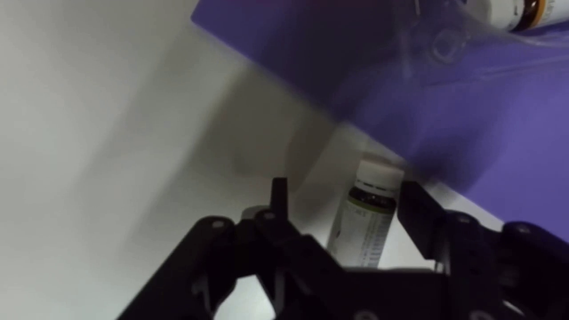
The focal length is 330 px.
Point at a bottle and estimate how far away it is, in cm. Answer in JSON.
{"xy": [365, 227], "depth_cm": 16.3}
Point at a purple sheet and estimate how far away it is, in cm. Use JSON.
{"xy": [520, 151], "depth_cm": 17.5}
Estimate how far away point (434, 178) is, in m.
0.18
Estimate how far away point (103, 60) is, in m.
0.17
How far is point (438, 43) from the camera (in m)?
0.17
